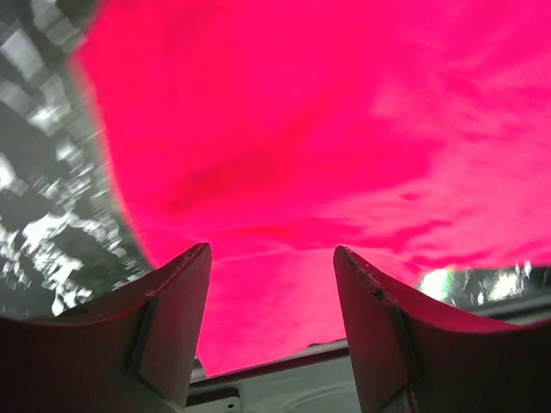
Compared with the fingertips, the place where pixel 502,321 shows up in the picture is lower.
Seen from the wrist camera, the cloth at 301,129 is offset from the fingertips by 17mm to the right.
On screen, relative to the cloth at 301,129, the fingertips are lower.
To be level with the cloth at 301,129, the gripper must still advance 90mm.
